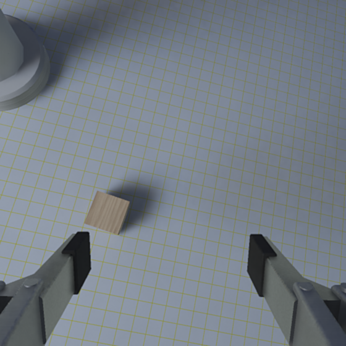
How far is the block laterally from where the fingertips are? Reply in plain English.
5.0 centimetres to the left, roughly.
If we only count the gripper's forward direction, how far is the block from the fingertips? Reply in plain English.
Roughly 7.3 centimetres.
